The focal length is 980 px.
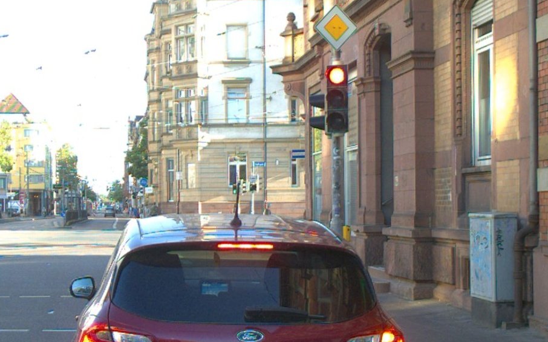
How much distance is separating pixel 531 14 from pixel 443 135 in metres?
3.41

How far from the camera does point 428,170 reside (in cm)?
1486

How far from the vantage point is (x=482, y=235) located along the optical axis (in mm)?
11945

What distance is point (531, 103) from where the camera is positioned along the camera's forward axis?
11557 millimetres

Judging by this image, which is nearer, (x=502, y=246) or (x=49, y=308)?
(x=502, y=246)

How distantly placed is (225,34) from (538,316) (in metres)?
53.4

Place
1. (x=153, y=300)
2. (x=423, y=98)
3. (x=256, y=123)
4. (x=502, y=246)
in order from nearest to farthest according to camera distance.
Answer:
(x=153, y=300), (x=502, y=246), (x=423, y=98), (x=256, y=123)

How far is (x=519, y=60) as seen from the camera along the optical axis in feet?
39.2

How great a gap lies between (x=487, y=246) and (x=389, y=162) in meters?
5.94

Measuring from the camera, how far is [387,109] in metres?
17.7

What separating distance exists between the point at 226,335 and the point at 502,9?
9.17m

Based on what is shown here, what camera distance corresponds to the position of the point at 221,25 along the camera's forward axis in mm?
63054

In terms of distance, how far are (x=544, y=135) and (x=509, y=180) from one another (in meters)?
0.99

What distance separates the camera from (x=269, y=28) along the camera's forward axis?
6303 cm

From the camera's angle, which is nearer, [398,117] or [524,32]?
[524,32]

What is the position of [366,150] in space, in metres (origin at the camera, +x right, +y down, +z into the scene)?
(1.66, -0.36, 17.87)

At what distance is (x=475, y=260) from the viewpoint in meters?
12.2

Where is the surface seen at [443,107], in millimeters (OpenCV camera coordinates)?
(2464, -872, 14587)

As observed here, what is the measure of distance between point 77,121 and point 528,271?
109 feet

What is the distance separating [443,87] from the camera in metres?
14.6

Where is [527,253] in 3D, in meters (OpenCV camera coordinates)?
(2.93, 0.92, 11.60)

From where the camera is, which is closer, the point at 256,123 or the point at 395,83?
the point at 395,83

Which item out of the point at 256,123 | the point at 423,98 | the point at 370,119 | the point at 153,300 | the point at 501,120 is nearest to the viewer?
the point at 153,300
